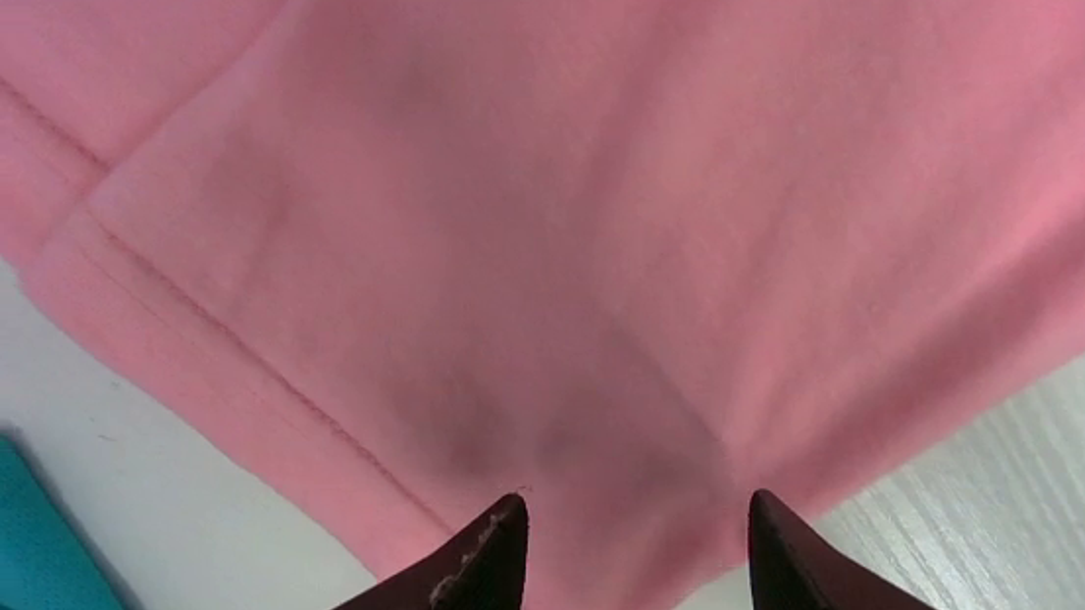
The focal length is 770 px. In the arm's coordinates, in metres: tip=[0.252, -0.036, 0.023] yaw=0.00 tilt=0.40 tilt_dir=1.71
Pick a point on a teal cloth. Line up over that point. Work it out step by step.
Teal cloth: pixel (53, 591)
Spot straight below the gripper: (634, 470)
Offset right in the picture ≈ -0.131 m
Offset up in the picture ≈ -0.029 m
Picture right, in the arm's axes = (cos(yaw), sin(yaw)) = (cos(0.00), sin(0.00)) = (1.000, 0.000)
Picture up, in the arm's axes = (-sin(yaw), cos(yaw)) = (0.000, 1.000)
Move = offset right * picture right + offset up * picture up = -0.131 * (1.000, 0.000) + (-0.029) * (0.000, 1.000) = (-0.131, -0.029) m
Target = tip + move = (0.252, -0.036) + (-0.131, -0.029) = (0.121, -0.065) m
Distance to move = sqrt((-0.131)^2 + (-0.029)^2) = 0.134 m
Lined up before the move (within 0.02 m)? 0.134 >= 0.02, so no
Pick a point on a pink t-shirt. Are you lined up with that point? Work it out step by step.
Pink t-shirt: pixel (630, 234)
Spot straight below the gripper: (634, 470)
Offset right in the picture ≈ 0.000 m
Offset up in the picture ≈ 0.050 m
Picture right, in the arm's axes = (cos(yaw), sin(yaw)) = (cos(0.00), sin(0.00)) = (1.000, 0.000)
Picture up, in the arm's axes = (-sin(yaw), cos(yaw)) = (0.000, 1.000)
Move = offset right * picture right + offset up * picture up = 0.000 * (1.000, 0.000) + 0.050 * (0.000, 1.000) = (0.000, 0.050) m
Target = tip + move = (0.252, -0.036) + (0.000, 0.050) = (0.252, 0.014) m
Distance to move = sqrt(0.000^2 + 0.050^2) = 0.050 m
Lined up (within 0.02 m)? 0.050 >= 0.02, so no
